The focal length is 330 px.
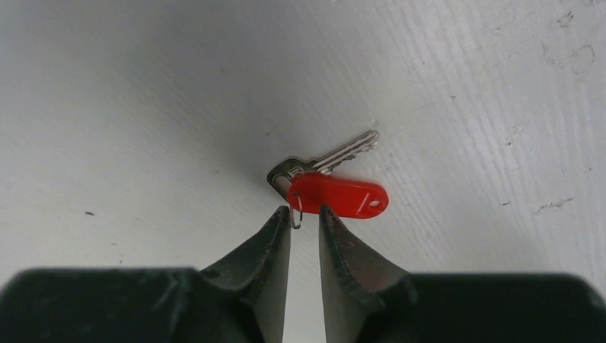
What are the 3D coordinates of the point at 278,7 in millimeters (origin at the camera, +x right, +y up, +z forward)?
(-8, 52, 103)

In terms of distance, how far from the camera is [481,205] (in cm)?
15.7

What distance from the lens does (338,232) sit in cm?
10.5

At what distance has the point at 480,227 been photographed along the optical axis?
16.7cm

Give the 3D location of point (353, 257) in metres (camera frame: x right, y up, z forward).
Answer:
(0.013, -0.022, 0.084)

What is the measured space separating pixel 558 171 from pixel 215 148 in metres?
0.15

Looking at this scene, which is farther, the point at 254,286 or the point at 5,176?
the point at 5,176

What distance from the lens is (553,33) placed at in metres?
0.11

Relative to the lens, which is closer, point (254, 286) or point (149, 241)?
point (254, 286)

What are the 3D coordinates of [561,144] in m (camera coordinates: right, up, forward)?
(0.109, 0.011, 0.134)

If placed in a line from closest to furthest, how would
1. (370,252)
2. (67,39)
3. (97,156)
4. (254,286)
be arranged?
(254,286), (370,252), (67,39), (97,156)

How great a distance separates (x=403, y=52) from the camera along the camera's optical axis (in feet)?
0.36

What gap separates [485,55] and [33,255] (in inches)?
9.87

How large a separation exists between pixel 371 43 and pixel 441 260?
0.13m

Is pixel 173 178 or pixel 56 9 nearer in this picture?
pixel 56 9

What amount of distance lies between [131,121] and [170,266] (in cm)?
10.0

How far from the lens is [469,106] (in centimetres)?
12.3

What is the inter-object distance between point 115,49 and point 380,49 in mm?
92

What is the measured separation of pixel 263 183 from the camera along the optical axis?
5.91 inches

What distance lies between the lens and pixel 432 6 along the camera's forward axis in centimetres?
10.1

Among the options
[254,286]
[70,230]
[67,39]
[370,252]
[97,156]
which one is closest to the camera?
[254,286]

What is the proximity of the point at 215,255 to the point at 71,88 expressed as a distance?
10.8 cm

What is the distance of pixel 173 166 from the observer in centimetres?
14.5
